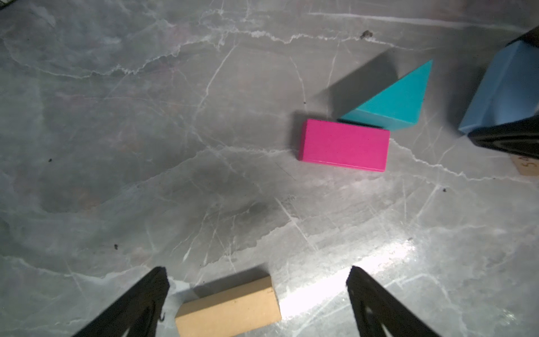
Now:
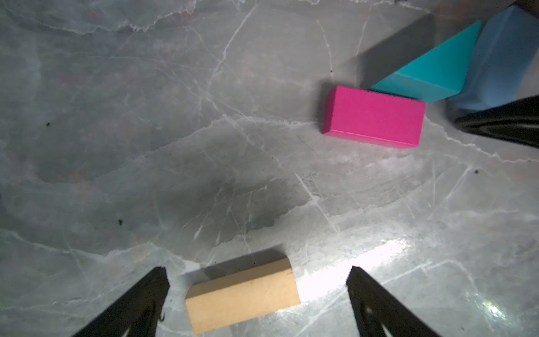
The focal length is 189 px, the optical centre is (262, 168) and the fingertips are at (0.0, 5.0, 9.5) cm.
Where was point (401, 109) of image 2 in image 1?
[368, 138]
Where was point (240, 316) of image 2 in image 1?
[225, 333]
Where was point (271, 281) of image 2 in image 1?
[253, 299]
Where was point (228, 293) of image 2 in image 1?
[214, 311]
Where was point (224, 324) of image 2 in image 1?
out of view
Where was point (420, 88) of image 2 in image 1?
[382, 119]
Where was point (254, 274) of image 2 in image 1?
[239, 292]
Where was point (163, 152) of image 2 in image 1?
[153, 182]
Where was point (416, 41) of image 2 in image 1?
[382, 72]
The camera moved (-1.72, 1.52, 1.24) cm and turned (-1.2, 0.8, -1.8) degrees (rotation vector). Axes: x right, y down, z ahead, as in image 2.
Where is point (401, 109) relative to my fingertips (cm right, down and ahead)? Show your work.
Match in image 1: (368, 138)
Lens distortion: small
Corrected for the turn = (368, 138) rotated by (1.2, -0.8, 1.8) degrees = (366, 137)
Parallax in x = 366 - 401 = -35 px
Pixels from centre = 366 - 262 = 104 px
Depth = (focal length · move right - pixels from centre · move ahead) / parallax = (189 · (-1.72) - 104 · 1.24) / (-35) = (-325.08 - 128.96) / (-35) = -454.04 / (-35) = 13.0 cm
Right of the camera ≈ 9.6 cm
Down from the camera ≈ -3.8 cm
From the fingertips = (right, down, depth) - fingertips = (9.6, -3.8, 13.0) - (0.0, 5.0, 9.5) = (9.6, -8.8, 3.5) cm
Between the fingers? no
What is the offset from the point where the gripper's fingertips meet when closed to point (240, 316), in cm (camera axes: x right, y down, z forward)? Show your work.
Match in image 1: (225, 333)
Lens distortion: small
Corrected for the turn = (225, 333) rotated by (1.2, -0.8, 1.8) degrees = (218, 325)
Parallax in x = 218 - 240 = -22 px
Pixels from centre = 218 - 262 = -44 px
Depth = (focal length · move right - pixels from centre · move ahead) / parallax = (189 · (-1.72) - (-44) · 1.24) / (-22) = (-325.08 - (-54.56)) / (-22) = -270.52 / (-22) = 12.3 cm
Right of the camera ≈ -1.4 cm
Down from the camera ≈ 9.0 cm
From the fingertips = (right, down, depth) - fingertips = (-1.4, 9.0, 12.3) - (0.0, 5.0, 9.5) = (-1.4, 4.0, 2.8) cm
Between the fingers? no
